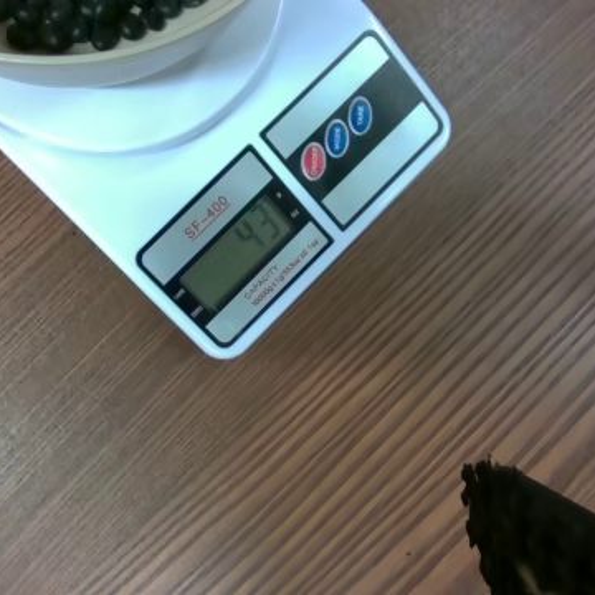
How far apart sideways are the gripper tips and the scale at pixel (248, 248), and in what direction (centimeters)? -> right: 0.7 cm
Along the gripper's pointing direction, how far is the fingertip plane from the scale at pixel (248, 248) (centimeters)? -> 14.2 cm
